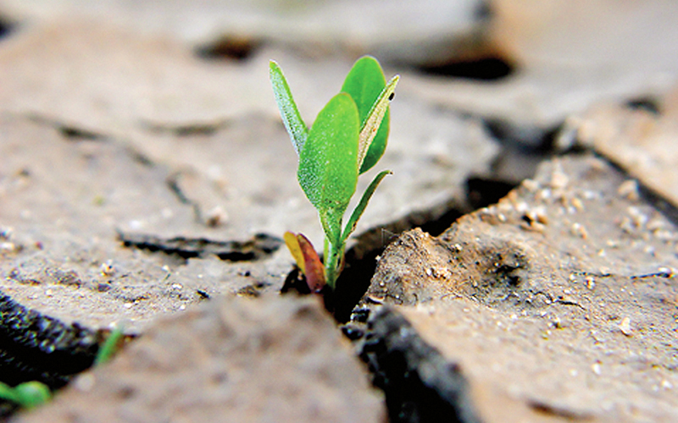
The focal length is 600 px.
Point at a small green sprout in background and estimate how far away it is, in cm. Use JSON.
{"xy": [336, 159], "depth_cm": 11.9}
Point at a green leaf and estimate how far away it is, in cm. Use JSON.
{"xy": [330, 157], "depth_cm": 11.9}
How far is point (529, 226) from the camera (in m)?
0.159
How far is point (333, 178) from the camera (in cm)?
12.1
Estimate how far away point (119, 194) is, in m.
0.190
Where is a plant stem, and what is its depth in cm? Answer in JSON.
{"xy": [331, 262], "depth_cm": 13.6}
